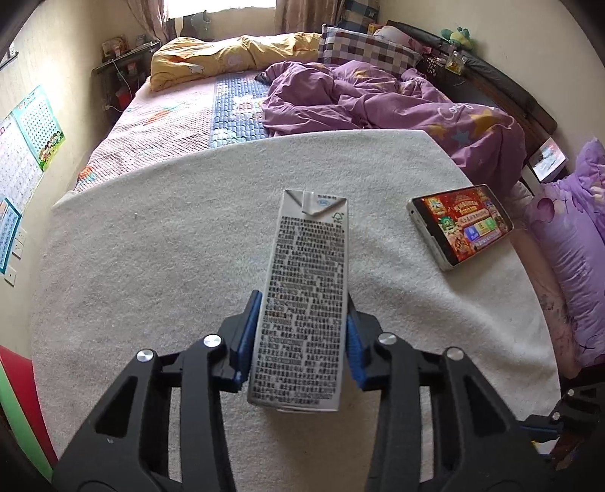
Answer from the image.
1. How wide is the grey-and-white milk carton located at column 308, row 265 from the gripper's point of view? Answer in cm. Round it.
Something like 4 cm.
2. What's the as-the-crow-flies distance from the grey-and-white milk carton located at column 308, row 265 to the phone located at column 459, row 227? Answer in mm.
Best guess: 170 mm.
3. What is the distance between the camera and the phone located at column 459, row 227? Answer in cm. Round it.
Approximately 18 cm.
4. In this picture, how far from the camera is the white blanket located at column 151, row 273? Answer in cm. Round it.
Somewhere near 14 cm.
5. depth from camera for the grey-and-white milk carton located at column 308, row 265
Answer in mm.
Depth: 104 mm.
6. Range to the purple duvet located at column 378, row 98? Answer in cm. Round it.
Roughly 69 cm.
